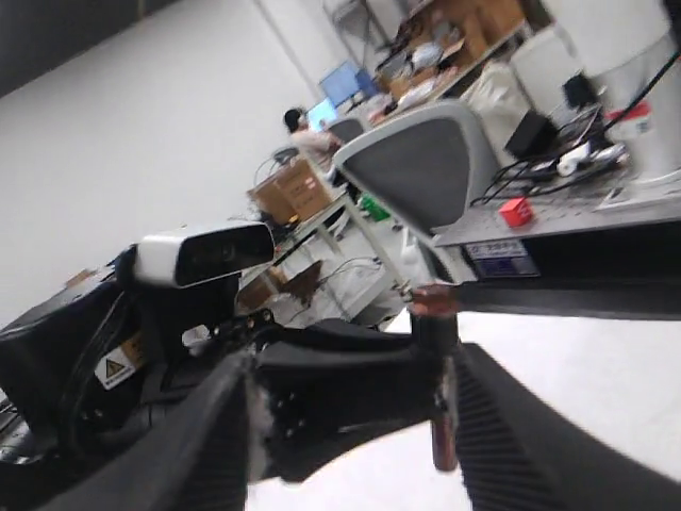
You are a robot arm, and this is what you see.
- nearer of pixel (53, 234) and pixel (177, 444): Pixel (177, 444)
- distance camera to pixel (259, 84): 15 feet
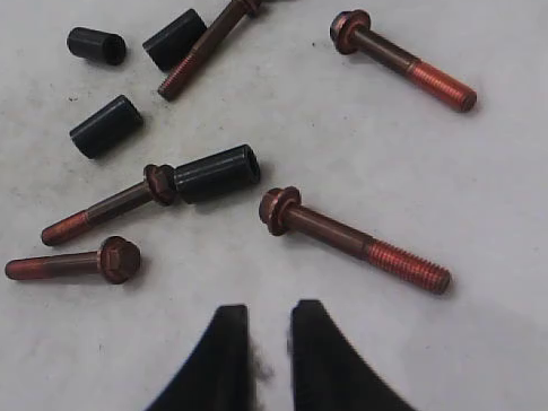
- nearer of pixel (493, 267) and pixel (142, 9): Pixel (493, 267)
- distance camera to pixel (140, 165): 1 foot
